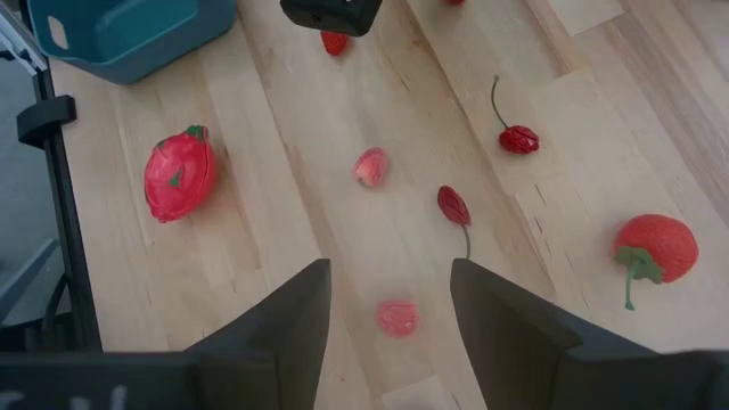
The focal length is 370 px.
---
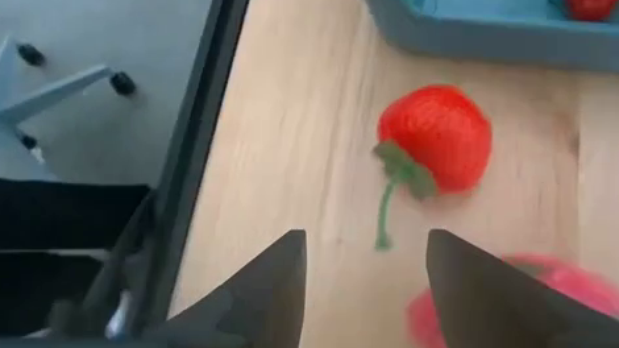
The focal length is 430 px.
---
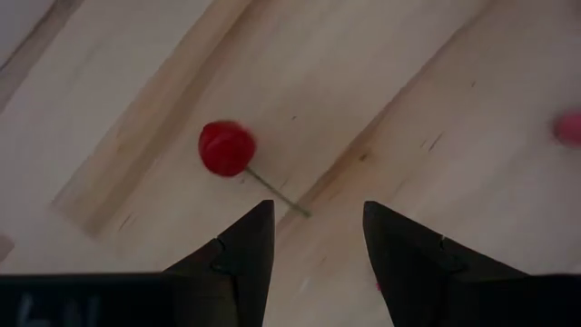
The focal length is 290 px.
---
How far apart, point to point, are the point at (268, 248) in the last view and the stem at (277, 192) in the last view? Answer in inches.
2.4 inches
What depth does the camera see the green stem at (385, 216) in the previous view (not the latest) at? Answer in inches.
6.5 inches
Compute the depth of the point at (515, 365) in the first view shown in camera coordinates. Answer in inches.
2.8 inches
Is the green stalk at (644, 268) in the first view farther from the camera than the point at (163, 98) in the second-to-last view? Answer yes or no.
no
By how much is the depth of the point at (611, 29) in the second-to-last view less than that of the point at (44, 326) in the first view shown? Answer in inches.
5.8 inches
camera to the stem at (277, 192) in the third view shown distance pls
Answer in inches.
5.9 inches
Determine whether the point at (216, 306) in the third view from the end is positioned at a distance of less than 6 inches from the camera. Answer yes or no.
no
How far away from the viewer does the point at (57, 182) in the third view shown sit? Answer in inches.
5.8 inches
